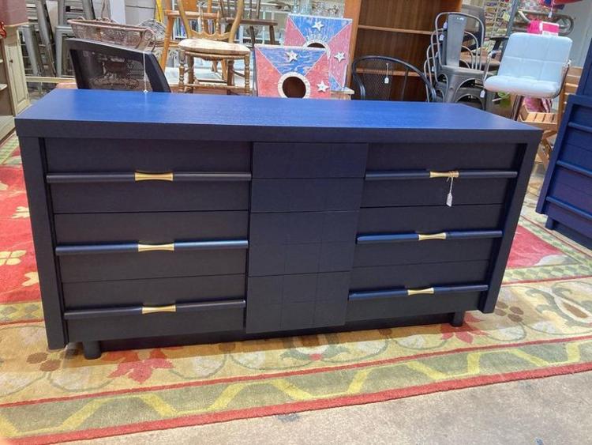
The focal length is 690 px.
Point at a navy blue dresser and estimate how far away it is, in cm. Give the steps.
Pixel: (265, 213)
Endpoints: (32, 220), (518, 209)
Apparent size = √((518 − 32)² + (220 − 209)²) = 486 px
Physical size ≈ 150.6 cm
Depth = focal length × physical size ÷ apparent size = 690 × 150.6 ÷ 486 = 213.8 cm
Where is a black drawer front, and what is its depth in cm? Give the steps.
Pixel: (146, 156)
Endpoints: (46, 154), (250, 156)
Apparent size = √((250 − 46)² + (156 − 154)²) = 204 px
Physical size ≈ 58.1 cm
Depth = focal length × physical size ÷ apparent size = 690 × 58.1 ÷ 204 = 196.5 cm
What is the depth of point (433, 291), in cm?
237.7
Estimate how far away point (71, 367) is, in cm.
216.6
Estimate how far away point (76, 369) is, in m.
2.157
